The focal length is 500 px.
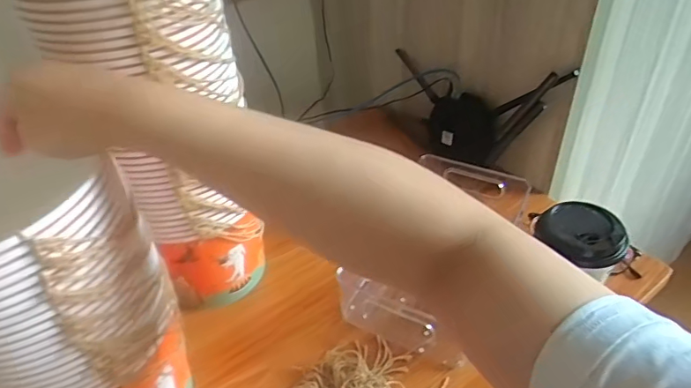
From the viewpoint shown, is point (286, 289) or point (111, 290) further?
point (286, 289)

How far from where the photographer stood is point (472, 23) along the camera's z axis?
2.388ft

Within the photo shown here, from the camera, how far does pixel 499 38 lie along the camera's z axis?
69.5 centimetres

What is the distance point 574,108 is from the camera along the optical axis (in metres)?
0.650

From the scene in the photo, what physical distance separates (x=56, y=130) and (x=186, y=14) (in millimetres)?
132

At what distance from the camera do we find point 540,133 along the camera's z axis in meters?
0.725

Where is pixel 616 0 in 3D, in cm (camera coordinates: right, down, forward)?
(32.3, -23.1, 59.6)

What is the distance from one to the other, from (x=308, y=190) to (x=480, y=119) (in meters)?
0.460

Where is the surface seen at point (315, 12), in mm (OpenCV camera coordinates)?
(-60, -367, 1014)

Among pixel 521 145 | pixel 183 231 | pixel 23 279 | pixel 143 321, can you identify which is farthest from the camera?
pixel 521 145

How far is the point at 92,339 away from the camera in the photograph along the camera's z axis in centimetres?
34.5

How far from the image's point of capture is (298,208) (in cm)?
33.3

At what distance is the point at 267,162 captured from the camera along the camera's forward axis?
33.0cm

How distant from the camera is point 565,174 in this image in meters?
0.736

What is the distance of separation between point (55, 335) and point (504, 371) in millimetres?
291

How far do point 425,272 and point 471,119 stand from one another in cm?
46.1

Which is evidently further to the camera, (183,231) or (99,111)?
(183,231)

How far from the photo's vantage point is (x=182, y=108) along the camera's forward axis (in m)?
0.340

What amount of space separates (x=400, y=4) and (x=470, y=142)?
263 millimetres

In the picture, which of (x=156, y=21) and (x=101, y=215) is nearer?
(x=101, y=215)

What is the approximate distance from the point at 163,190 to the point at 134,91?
0.468 feet

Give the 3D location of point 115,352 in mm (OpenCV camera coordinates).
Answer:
(-170, 117, 369)

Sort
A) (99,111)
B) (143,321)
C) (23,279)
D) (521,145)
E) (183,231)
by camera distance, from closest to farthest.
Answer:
(23,279)
(99,111)
(143,321)
(183,231)
(521,145)
